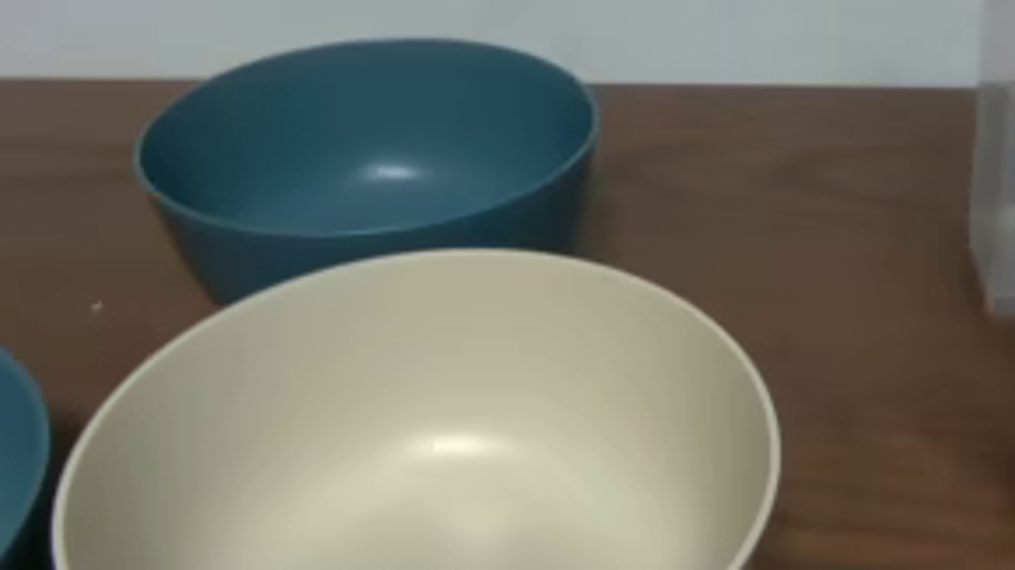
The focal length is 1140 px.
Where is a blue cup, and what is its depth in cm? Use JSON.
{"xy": [383, 145], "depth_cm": 48.2}
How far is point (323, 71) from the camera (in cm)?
46.7
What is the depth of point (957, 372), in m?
0.392
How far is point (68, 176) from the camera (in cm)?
51.9
